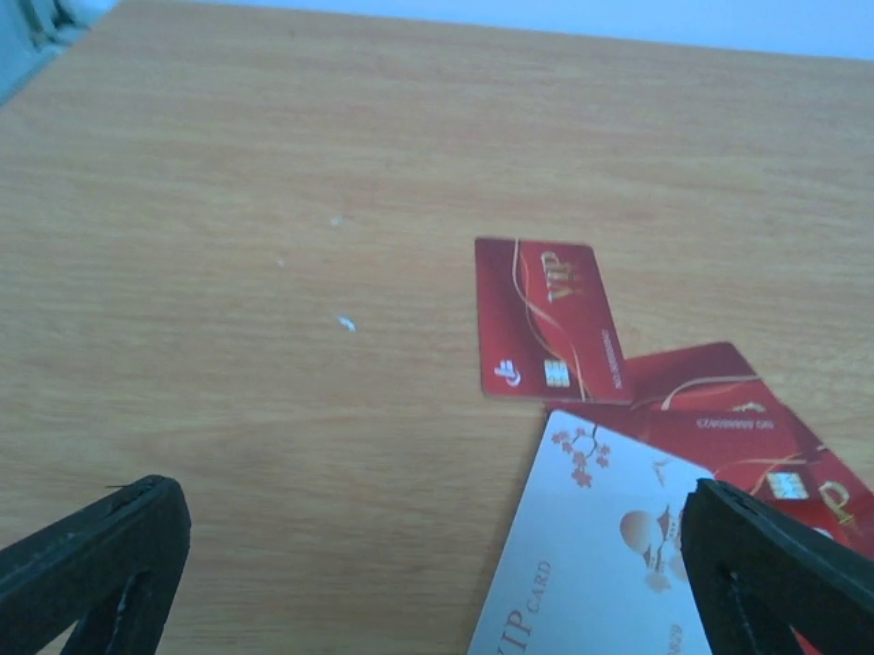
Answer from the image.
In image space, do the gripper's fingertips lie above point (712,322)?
No.

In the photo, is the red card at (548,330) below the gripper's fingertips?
No.

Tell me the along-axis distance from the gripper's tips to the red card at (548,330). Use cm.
11.8 cm.

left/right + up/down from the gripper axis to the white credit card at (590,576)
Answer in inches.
Go 1.7 in right and 2.2 in down.

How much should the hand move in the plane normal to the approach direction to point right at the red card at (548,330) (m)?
The gripper should go 0.043 m right and 0.023 m down.

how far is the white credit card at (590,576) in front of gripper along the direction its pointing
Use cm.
Approximately 3.2 cm.

